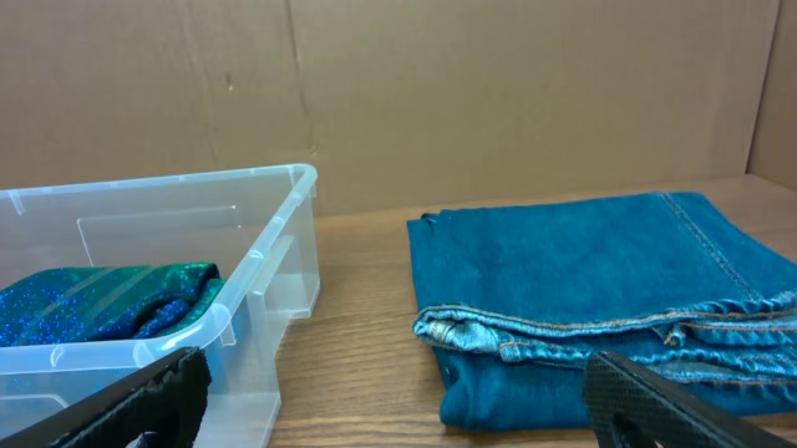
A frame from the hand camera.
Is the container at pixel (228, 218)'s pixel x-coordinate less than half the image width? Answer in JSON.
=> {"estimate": "yes"}
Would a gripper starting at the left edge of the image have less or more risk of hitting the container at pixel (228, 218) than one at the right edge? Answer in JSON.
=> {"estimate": "more"}
